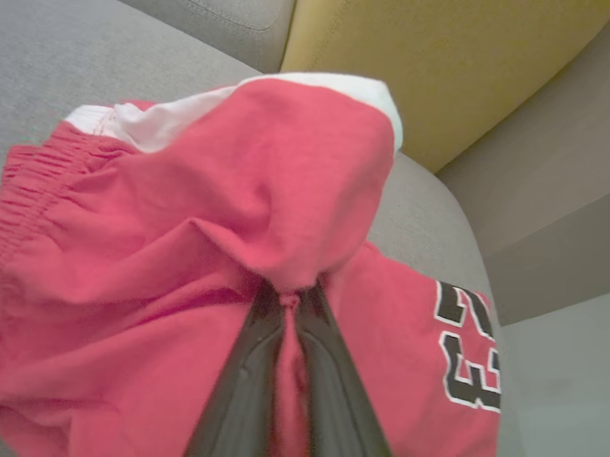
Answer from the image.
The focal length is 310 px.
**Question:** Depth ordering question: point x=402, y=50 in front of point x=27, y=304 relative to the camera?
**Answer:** no

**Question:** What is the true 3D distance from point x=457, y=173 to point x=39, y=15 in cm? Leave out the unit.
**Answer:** 54.4

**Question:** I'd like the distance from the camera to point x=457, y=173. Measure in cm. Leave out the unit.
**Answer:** 53.0

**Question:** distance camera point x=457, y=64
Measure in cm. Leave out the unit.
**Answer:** 41.3

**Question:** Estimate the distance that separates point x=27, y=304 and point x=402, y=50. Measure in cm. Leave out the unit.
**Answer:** 44.6

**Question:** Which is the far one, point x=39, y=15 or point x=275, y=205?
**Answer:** point x=39, y=15

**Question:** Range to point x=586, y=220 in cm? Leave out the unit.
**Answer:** 38.5

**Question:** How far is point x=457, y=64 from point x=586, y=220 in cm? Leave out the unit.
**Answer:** 24.6

